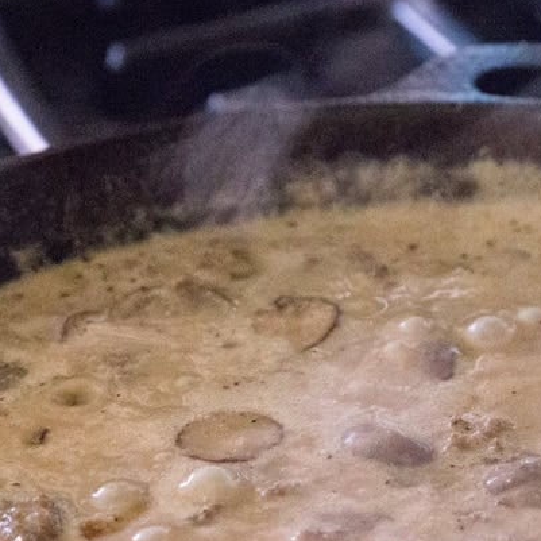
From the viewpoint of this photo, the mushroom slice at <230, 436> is 49.3 cm away.
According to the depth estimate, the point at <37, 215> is 54.4 cm from the camera.
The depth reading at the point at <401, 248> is 56.4 cm.
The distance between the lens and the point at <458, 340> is 52.8 cm.
